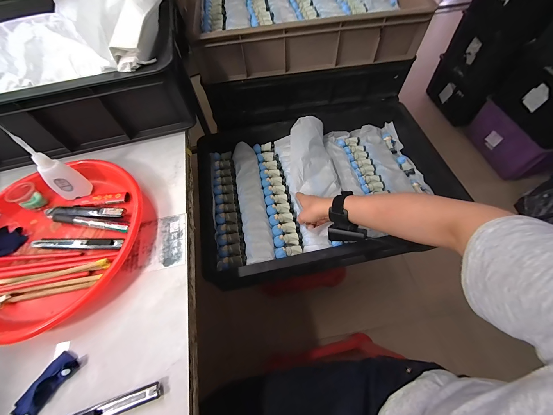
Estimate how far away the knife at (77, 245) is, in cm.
33.4
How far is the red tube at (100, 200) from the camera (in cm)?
37.2
